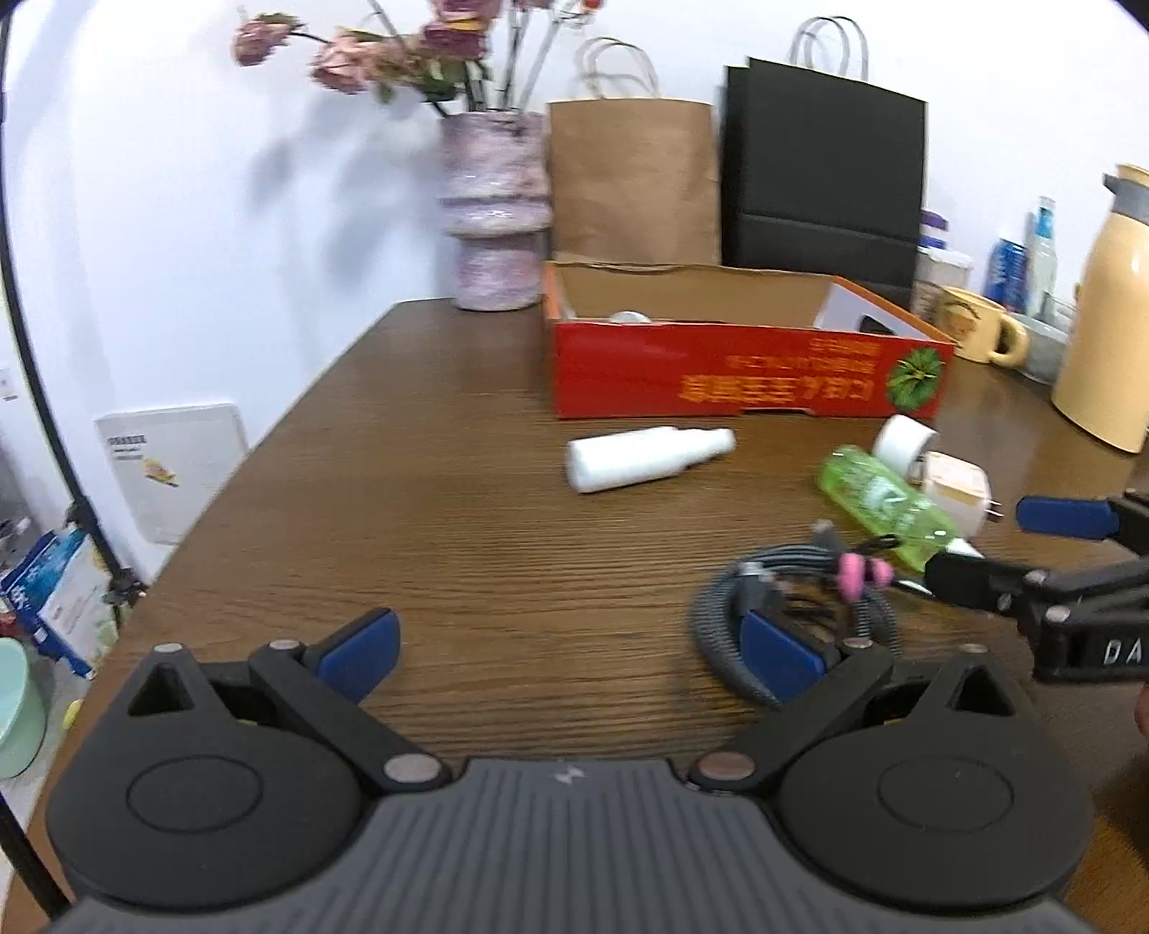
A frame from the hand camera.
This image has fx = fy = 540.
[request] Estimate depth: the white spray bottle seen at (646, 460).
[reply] 11.4 in
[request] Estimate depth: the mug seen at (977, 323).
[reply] 20.1 in
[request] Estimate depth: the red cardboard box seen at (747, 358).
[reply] 13.7 in
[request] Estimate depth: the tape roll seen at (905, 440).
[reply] 10.8 in
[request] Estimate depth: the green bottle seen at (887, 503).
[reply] 9.5 in
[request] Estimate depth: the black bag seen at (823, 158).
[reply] 19.7 in
